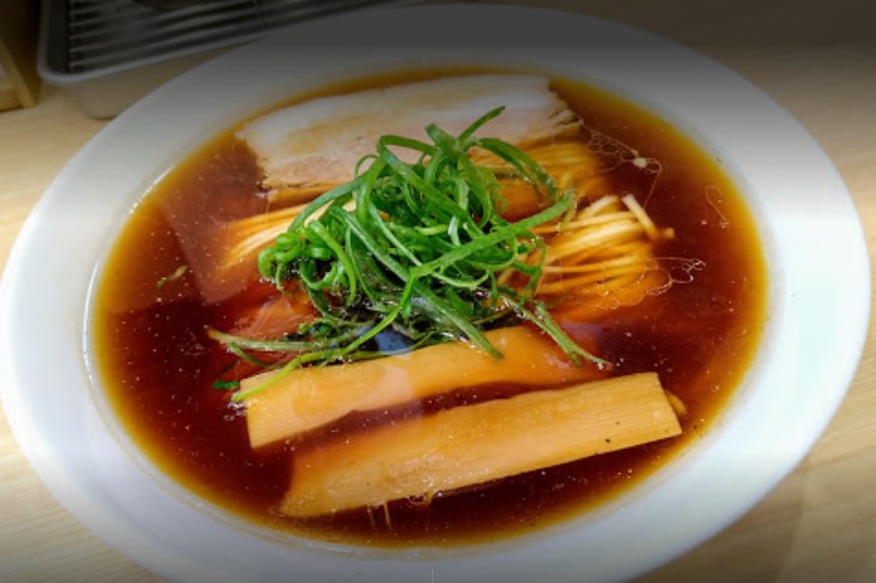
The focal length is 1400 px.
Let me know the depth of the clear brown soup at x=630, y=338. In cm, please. Its depth is about 34.3 centimetres.
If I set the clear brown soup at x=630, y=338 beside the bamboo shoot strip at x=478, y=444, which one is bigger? The clear brown soup is physically larger.
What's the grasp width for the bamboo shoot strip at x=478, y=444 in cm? The bamboo shoot strip at x=478, y=444: about 1.7 centimetres.
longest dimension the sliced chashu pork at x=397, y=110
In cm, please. That's around 9.0 centimetres.
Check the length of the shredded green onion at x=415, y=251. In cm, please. My estimate is 9.3 centimetres.
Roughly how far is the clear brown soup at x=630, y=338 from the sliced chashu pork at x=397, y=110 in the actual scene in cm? Roughly 10.6 centimetres.
